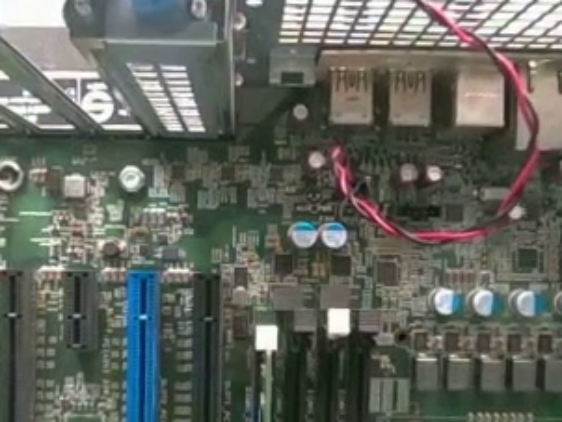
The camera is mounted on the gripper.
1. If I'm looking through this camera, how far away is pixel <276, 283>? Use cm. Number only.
23.7
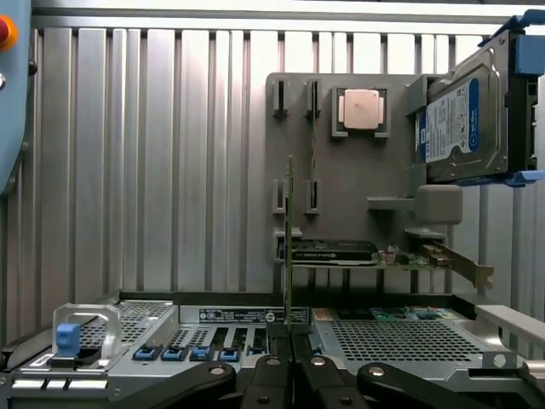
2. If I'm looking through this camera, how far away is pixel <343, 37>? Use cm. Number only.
38.7
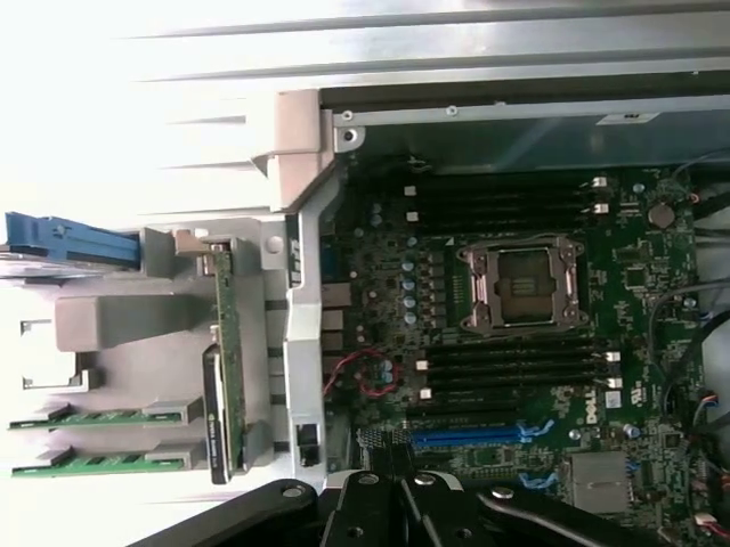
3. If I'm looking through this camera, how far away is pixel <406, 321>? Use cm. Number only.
35.2
